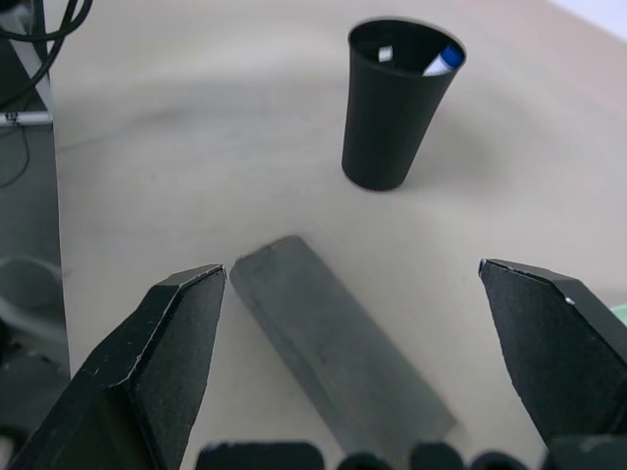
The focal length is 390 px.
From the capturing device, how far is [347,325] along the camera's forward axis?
229 millimetres

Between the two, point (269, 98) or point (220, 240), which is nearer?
point (220, 240)

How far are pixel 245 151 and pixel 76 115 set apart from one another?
0.166 m

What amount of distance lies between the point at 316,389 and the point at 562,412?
0.499ft

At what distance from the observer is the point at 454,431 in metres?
0.201

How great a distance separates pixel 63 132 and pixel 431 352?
0.350m

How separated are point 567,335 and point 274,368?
169 millimetres

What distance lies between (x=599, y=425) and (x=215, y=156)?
0.313 meters

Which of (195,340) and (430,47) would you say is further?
(430,47)

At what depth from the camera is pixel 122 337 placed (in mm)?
66

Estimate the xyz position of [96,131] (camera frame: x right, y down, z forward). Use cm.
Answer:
(-19.0, -9.2, 34.3)

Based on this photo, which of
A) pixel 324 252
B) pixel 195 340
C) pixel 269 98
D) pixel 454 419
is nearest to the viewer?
pixel 195 340

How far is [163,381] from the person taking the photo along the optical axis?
0.067 meters

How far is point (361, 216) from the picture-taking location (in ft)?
0.982

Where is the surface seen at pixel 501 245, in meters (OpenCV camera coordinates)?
(0.146, 0.008, 0.291)

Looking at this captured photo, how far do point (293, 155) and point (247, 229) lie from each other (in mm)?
92

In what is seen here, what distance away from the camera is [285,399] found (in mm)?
206

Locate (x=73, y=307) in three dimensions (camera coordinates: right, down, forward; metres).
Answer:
(-0.146, 0.046, 0.239)

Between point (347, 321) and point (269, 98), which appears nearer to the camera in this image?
point (347, 321)

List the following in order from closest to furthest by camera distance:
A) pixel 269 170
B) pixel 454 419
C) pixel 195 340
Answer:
pixel 195 340 < pixel 454 419 < pixel 269 170

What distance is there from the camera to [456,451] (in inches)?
2.14

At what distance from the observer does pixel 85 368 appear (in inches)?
2.39

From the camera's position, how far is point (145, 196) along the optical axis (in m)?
0.300
